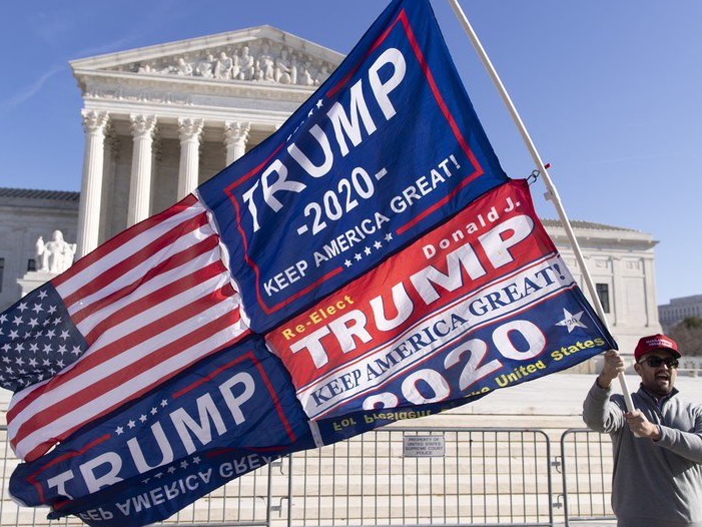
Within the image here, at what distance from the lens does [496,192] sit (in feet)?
11.1

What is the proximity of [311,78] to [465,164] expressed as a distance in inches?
1601

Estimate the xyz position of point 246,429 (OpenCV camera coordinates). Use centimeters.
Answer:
(-56, 88, 327)

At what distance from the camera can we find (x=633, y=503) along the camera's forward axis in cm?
318

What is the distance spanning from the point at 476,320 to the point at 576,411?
7500 millimetres

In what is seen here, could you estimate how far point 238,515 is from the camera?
20.5 ft

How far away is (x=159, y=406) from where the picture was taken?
10.9ft

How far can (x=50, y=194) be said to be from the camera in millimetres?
50481

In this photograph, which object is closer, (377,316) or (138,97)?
(377,316)

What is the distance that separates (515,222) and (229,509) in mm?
4829

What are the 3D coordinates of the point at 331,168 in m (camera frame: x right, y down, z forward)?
(-0.11, -0.54, 3.52)

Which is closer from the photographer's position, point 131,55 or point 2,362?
point 2,362

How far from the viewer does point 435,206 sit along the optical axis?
3.44 metres

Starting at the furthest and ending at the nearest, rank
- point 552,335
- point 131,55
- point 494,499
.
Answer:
point 131,55 > point 494,499 > point 552,335

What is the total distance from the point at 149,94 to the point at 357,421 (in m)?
39.8

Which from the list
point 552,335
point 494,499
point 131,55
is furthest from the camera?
point 131,55

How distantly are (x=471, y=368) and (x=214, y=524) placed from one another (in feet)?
12.3

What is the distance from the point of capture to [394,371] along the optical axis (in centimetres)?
328

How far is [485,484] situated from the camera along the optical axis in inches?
274

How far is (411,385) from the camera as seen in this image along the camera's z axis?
10.6 feet

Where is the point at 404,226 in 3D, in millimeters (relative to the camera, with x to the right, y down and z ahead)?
(290, -201, 3439)

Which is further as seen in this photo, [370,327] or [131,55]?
[131,55]

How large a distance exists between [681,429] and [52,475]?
3293 millimetres
